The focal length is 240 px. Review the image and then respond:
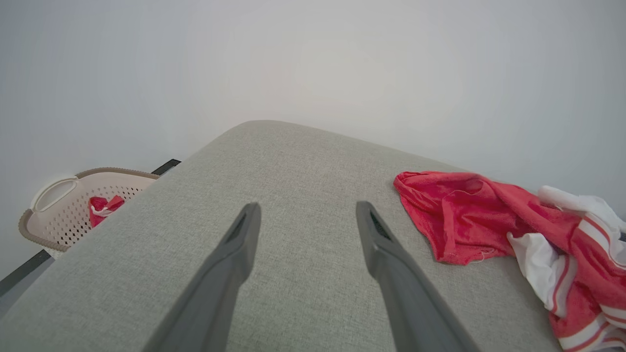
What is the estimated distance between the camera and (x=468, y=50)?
47.6cm

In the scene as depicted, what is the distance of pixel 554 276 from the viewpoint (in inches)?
8.13

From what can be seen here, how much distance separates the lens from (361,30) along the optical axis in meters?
0.499

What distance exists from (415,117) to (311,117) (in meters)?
0.258

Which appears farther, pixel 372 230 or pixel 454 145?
pixel 454 145

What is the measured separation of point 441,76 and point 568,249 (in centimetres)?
41.5

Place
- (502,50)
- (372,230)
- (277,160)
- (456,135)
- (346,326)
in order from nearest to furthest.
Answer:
(372,230) < (346,326) < (277,160) < (502,50) < (456,135)

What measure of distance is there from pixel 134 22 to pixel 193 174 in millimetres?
494

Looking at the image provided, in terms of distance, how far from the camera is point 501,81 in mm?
495

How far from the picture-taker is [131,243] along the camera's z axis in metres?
0.226

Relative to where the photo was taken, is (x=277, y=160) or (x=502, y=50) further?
(x=502, y=50)

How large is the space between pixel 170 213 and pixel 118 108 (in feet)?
1.763

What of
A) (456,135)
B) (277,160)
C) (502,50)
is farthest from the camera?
(456,135)

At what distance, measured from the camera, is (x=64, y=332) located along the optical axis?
166 millimetres

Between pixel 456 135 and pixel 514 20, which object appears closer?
pixel 514 20

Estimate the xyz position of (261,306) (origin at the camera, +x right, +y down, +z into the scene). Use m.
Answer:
(-0.040, 0.112, 0.195)

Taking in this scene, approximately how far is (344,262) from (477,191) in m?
0.170

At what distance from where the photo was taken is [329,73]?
56.3cm

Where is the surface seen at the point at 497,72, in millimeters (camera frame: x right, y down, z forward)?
(388, -203, 486)

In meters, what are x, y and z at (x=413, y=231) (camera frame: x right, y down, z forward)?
(0.114, 0.070, 0.267)

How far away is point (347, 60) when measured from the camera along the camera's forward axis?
0.540 meters

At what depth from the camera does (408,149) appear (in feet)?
2.040

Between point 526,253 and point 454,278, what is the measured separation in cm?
7.6
